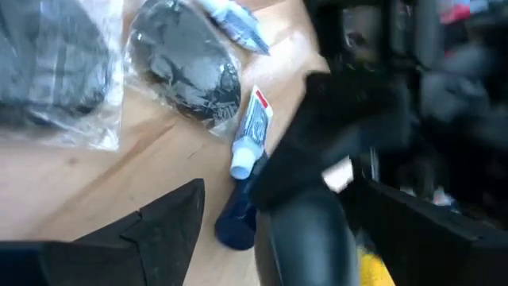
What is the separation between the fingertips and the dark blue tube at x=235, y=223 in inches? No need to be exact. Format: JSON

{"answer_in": 3}

